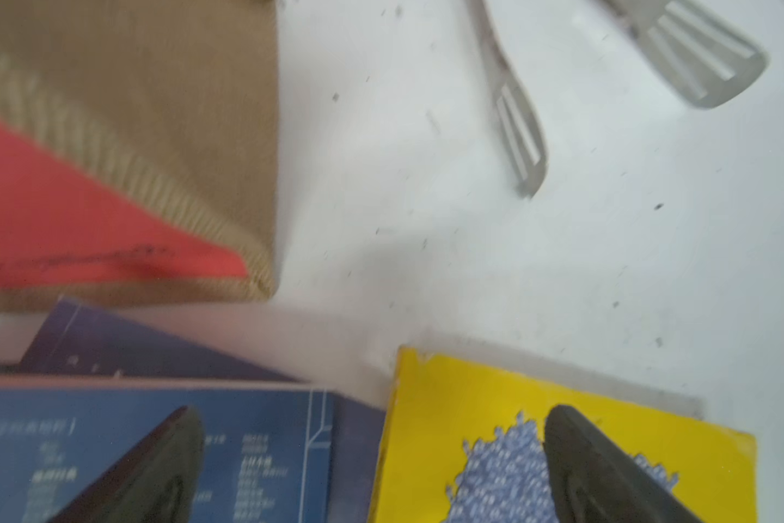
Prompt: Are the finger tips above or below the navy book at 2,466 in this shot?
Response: Above.

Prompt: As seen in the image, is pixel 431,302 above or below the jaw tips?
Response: Above.

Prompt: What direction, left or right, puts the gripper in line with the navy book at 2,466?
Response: Left.

